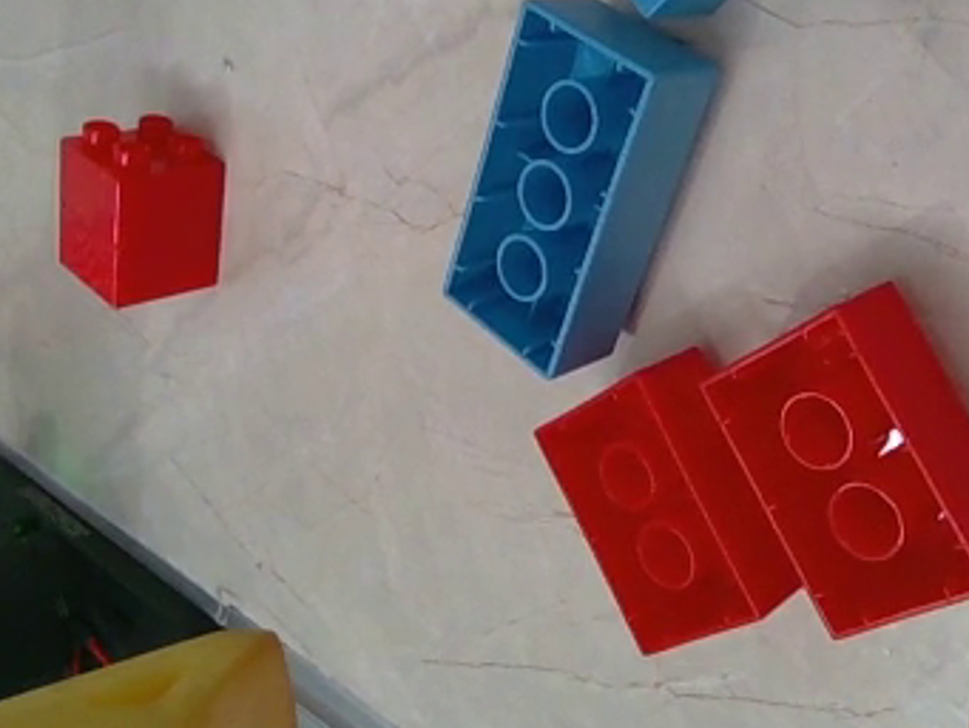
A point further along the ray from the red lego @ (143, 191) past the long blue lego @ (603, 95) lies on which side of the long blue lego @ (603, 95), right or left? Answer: right
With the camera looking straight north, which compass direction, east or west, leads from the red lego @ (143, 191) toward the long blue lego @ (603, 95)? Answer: east
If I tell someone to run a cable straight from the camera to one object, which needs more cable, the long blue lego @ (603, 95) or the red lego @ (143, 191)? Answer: the red lego
